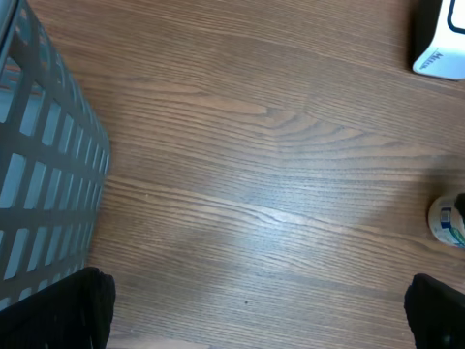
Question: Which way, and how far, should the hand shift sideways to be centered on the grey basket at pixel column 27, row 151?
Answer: 11.2 cm to the left

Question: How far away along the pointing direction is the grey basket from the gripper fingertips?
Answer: 7.3 cm

